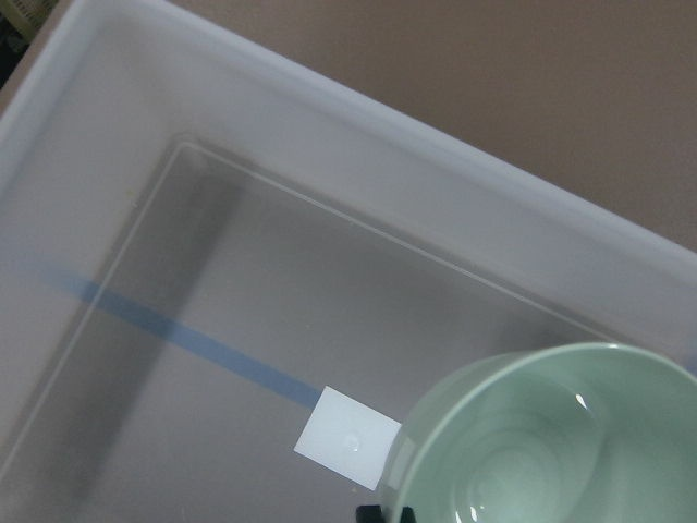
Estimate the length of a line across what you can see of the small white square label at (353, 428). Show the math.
Physical size ≈ 3.5 cm
Endpoints: (333, 471), (365, 406)
Apparent size = √((365 - 333)² + (471 - 406)²) = 72 px
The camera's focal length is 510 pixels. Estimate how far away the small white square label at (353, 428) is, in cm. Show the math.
Depth = focal length · physical size / apparent size = 510 · 3.5 / 72 = 24.8 cm
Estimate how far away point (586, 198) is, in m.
0.285
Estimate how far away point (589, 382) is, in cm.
20.5
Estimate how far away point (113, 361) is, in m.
0.247
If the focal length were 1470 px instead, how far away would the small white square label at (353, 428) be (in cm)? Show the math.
Depth = focal length · physical size / apparent size = 1470 · 3.5 / 72 = 71.5 cm
